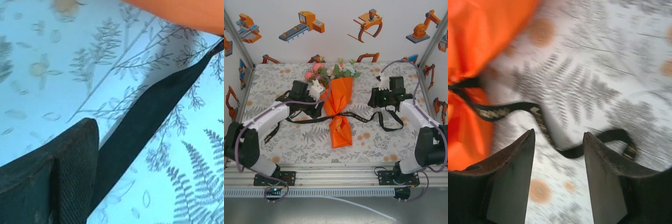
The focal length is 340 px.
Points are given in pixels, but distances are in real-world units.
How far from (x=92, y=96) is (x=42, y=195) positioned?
151mm

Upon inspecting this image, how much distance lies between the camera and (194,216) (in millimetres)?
256

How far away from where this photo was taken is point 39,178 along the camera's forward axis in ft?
0.301

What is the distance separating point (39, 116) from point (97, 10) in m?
0.084

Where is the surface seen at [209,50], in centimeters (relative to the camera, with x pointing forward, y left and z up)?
(22.7, -6.8, 4.3)

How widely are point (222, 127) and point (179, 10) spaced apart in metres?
0.105

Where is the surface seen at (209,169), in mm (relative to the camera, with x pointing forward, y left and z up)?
(247, -72, -43)

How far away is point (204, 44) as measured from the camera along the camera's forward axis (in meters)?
0.227

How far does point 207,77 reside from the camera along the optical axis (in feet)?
0.760

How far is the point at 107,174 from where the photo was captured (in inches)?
9.89

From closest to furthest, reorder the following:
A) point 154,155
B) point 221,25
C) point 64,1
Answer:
point 221,25 → point 64,1 → point 154,155

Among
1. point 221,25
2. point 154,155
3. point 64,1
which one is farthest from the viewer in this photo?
point 154,155

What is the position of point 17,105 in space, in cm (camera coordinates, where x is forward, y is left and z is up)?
(24.5, 6.4, 0.5)

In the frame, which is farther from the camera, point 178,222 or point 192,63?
point 178,222

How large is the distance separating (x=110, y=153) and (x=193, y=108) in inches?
2.67

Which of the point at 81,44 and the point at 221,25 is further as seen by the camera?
the point at 81,44

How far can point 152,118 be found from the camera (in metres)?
0.239

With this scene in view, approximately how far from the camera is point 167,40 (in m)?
0.228

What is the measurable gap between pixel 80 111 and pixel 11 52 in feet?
0.199

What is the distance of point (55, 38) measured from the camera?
0.763ft

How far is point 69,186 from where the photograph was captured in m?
0.116

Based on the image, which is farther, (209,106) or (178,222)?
(178,222)
